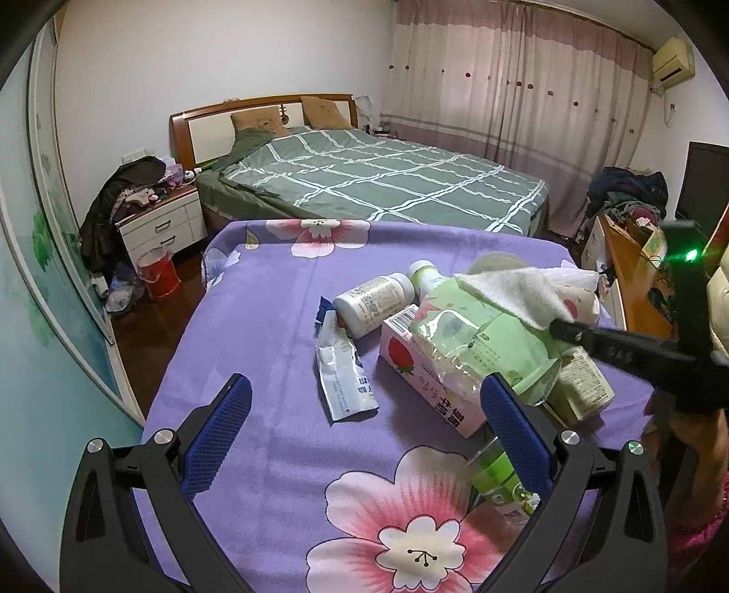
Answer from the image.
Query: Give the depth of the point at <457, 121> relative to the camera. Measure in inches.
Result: 98.4 inches
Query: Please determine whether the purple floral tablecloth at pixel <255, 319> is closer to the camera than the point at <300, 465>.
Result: no
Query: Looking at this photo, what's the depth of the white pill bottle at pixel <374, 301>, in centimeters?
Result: 27.8 centimeters
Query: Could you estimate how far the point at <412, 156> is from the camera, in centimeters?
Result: 182.7 centimeters
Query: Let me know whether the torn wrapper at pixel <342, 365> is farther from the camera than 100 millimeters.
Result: yes
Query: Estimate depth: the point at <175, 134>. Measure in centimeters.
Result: 138.8 centimeters
